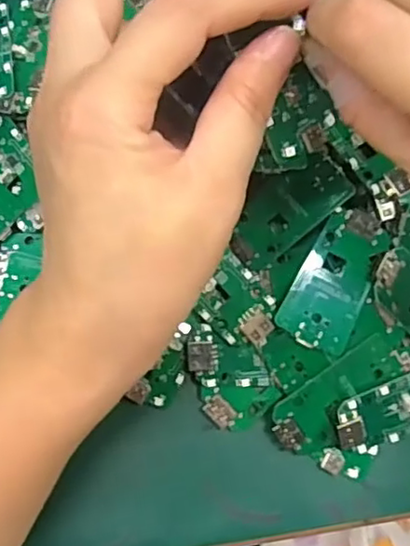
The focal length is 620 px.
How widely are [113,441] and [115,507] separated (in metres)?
0.03

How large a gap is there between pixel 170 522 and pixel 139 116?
19.9 cm

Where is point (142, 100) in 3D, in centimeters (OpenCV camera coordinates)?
(-1.7, -4.5, 15.9)

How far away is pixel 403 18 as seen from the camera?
148 mm

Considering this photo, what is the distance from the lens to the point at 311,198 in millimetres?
281

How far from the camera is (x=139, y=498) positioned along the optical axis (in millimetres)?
285

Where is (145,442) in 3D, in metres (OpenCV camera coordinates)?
(-0.027, 0.076, 0.287)

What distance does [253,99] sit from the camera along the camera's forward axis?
0.584 feet

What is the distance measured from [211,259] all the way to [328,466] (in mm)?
152

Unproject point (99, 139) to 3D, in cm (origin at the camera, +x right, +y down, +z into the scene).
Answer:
(-2.7, -3.4, 15.7)

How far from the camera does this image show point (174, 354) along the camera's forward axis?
28.8 centimetres

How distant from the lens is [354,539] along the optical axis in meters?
0.34

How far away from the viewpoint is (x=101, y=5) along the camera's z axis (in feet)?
0.57

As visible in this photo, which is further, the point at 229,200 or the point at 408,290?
the point at 408,290

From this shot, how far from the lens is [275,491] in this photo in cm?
29.0

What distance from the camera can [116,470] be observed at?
28.4cm

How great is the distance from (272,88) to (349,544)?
25.9 centimetres

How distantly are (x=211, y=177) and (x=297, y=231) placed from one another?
0.387ft

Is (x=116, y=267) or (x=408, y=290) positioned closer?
(x=116, y=267)

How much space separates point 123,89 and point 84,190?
0.093ft

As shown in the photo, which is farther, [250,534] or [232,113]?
[250,534]
